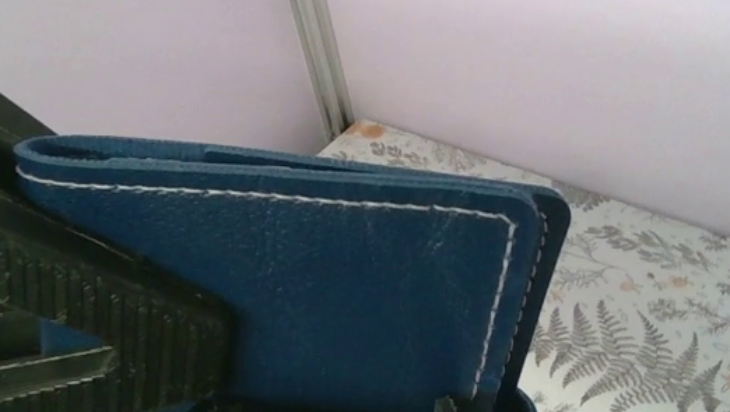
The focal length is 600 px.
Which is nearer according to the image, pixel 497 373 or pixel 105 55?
pixel 497 373

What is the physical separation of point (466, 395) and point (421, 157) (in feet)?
2.034

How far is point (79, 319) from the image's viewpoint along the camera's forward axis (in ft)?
0.251

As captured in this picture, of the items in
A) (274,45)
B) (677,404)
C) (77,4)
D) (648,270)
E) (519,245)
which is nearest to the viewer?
(519,245)

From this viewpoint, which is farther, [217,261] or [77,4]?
[77,4]

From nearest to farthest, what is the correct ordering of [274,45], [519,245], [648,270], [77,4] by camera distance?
[519,245] < [77,4] < [648,270] < [274,45]

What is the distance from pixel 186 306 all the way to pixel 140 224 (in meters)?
0.013

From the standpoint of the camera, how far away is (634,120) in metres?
0.540

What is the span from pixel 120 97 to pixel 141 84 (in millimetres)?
25

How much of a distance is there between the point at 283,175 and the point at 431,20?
57.1 cm

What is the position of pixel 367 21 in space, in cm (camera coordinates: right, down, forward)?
(0.1, -20.5, 67.4)

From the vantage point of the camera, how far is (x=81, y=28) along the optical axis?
510mm

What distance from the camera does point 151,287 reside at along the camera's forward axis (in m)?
0.079

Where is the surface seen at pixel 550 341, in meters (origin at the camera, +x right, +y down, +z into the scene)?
(0.151, 0.111, 0.497)

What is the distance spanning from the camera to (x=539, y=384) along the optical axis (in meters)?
0.471

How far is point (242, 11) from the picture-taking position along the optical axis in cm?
63.8

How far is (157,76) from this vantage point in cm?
58.3

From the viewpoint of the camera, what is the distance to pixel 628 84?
0.521m

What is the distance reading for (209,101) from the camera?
63.9 centimetres

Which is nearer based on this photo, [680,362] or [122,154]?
[122,154]

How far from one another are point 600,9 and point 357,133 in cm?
33.7

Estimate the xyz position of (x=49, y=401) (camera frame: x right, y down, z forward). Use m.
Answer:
(-0.045, 0.028, 0.082)

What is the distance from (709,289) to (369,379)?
507 mm
